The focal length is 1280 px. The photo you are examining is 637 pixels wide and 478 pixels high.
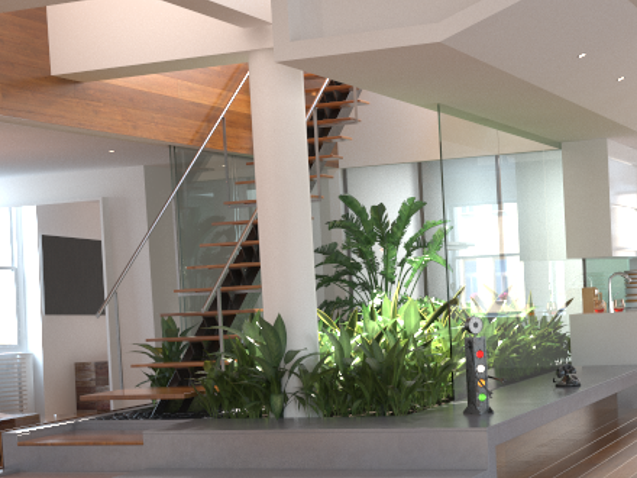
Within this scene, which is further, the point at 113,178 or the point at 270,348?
the point at 113,178

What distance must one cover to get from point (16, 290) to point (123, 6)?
4937 millimetres

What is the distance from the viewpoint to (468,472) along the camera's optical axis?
646 centimetres

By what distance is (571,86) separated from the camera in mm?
7957

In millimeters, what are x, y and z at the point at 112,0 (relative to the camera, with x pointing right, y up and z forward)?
(-1264, 1462, 8301)

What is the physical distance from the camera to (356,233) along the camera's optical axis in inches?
428

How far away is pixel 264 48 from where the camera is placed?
25.7 feet

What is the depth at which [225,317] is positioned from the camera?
361 inches

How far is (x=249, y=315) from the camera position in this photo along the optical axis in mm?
9338

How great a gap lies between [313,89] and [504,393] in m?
3.73

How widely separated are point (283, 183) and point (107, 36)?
1.51m

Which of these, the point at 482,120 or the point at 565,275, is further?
the point at 565,275

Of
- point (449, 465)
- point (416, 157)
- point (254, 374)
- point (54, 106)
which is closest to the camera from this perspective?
point (449, 465)

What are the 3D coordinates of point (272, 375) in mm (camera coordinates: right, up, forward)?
(-271, -815, 7663)

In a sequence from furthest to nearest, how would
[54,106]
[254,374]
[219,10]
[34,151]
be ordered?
[34,151], [54,106], [254,374], [219,10]

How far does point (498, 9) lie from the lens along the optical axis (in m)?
6.03

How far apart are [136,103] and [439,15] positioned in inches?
140

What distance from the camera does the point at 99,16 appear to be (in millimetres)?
8336

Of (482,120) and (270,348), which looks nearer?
(270,348)

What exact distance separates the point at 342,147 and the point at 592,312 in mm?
2908

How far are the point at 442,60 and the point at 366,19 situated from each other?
1.52ft

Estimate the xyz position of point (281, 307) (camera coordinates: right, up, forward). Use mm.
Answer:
(-220, -416, 7787)

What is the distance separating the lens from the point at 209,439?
7265 millimetres
